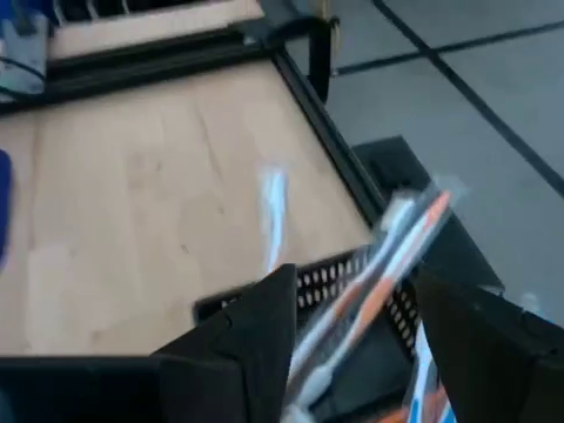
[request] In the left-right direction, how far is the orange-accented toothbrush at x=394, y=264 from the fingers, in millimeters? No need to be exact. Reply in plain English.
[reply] Approximately 43 mm to the right.
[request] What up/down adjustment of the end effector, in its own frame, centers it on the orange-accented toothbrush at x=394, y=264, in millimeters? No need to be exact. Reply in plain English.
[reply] It's 75 mm down in the gripper's frame.
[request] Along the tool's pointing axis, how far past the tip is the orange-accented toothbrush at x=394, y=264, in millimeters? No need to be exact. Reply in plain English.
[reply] 148 mm or so.
